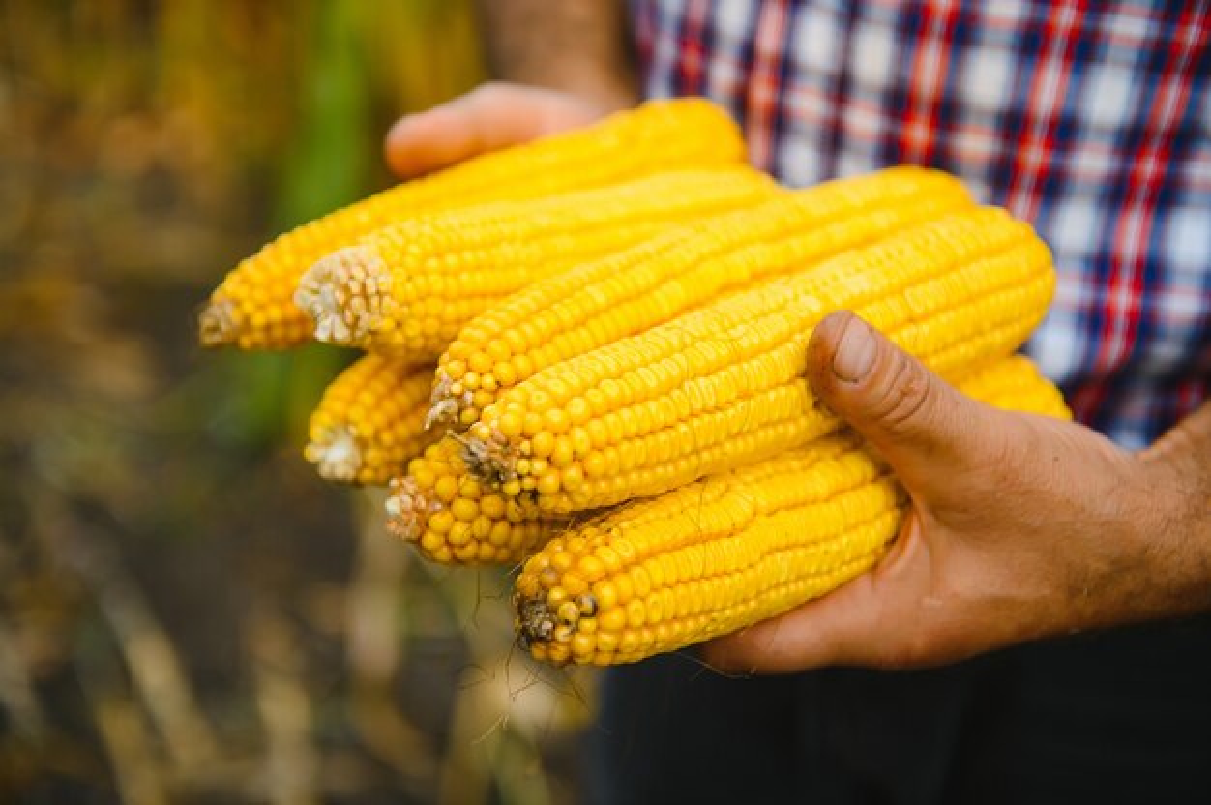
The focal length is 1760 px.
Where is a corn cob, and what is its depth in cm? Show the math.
Location: (753, 364)
Edge pixels: (480, 475), (1049, 254)
Size in pixels = √((1049 − 480)² + (475 − 254)²) = 610 px
Physical size ≈ 18.0 cm
Depth = focal length × physical size / size in pixels = 1760 × 18.0 / 610 = 51.9 cm
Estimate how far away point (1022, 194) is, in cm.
63.7
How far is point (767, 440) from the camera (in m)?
0.53
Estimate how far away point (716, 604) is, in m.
0.52
